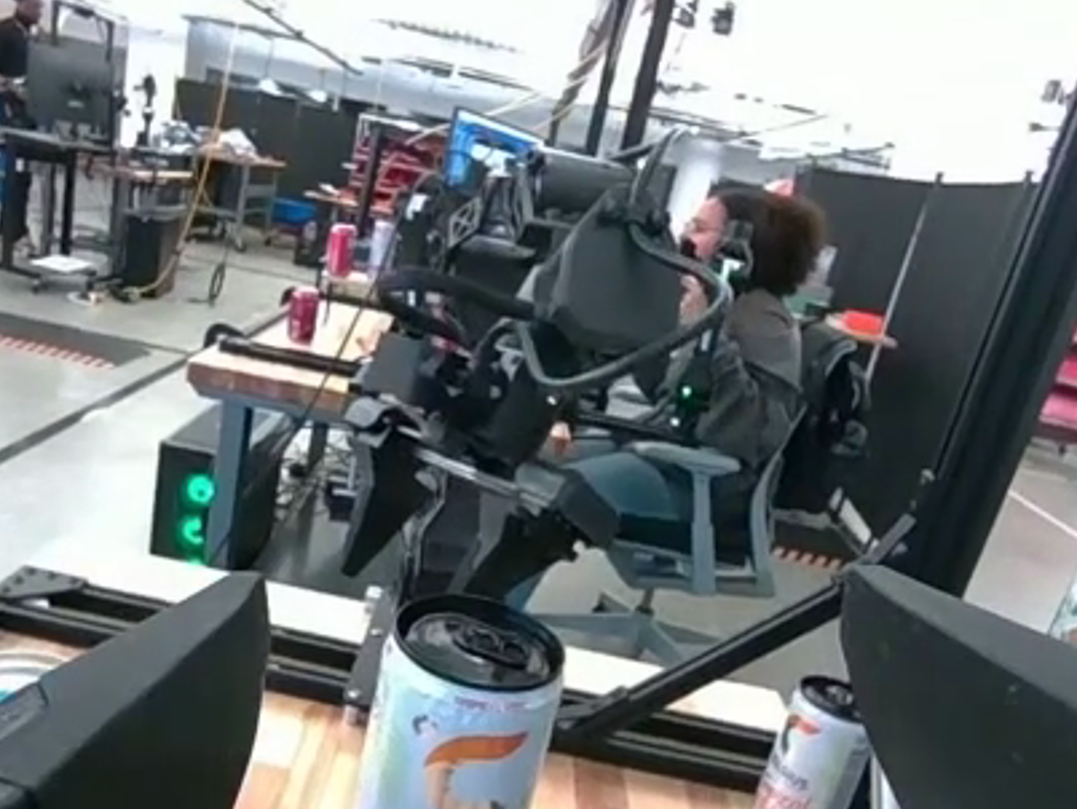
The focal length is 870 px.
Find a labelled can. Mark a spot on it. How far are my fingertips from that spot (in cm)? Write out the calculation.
Where the fingertips would meet: pixel (552, 617), depth ≈ 11.0 cm
Labelled can: pixel (821, 754), depth ≈ 57.9 cm
Ahead = object depth - fingertip depth = 57.9 - 11.0 = 46.9 cm
Right of the fingertips ≈ 22.4 cm
Down from the fingertips ≈ 17.5 cm
Total distance = √(ahead² + right² + down²) = √(46.9² + 22.4² + 17.5²) = 54.8 cm
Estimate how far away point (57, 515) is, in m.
2.82
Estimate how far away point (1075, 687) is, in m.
0.07
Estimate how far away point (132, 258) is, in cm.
549.0
